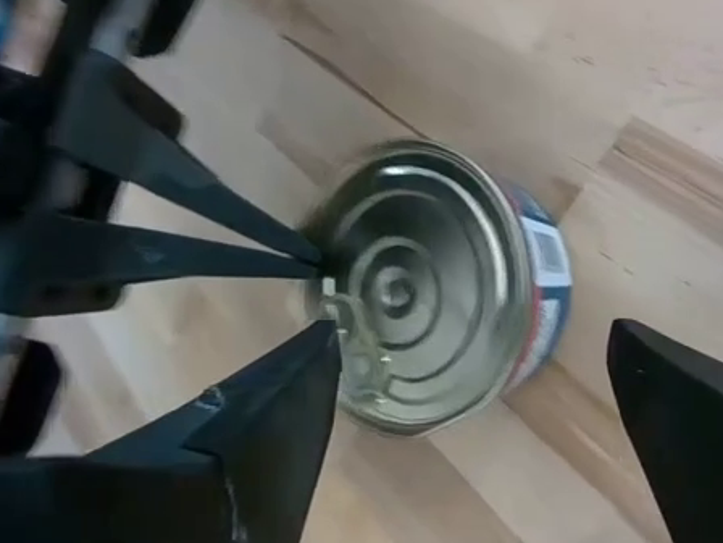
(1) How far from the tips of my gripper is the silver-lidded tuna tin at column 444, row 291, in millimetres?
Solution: 38
